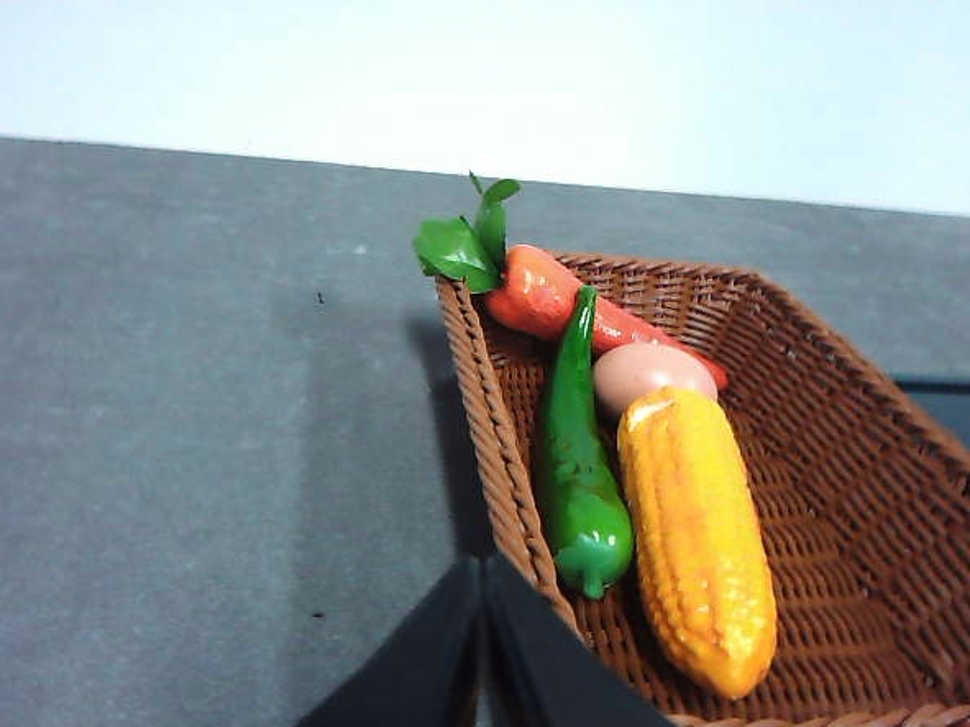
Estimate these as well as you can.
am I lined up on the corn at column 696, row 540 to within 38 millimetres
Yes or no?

No

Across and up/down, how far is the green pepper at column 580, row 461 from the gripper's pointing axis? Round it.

In the end effector's frame, pointing the fingers straight at the green pepper at column 580, row 461 calls for a shift of 0.04 metres to the right and 0.06 metres down.

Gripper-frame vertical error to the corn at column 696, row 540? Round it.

For the arm to point straight at the corn at column 696, row 540, its up/down shift in the gripper's frame is 0.06 metres down.

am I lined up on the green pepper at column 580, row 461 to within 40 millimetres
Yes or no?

No

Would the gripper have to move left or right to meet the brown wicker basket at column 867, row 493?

My answer: right.

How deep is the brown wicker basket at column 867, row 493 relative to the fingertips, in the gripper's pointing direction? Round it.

I'd say 0.18 metres.

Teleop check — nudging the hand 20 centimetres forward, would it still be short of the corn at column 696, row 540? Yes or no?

No

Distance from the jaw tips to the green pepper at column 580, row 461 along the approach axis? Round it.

Close to 0.16 metres.

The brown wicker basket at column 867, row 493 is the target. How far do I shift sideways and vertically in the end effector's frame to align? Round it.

The gripper should go 0.16 metres to the right and 0.08 metres down.

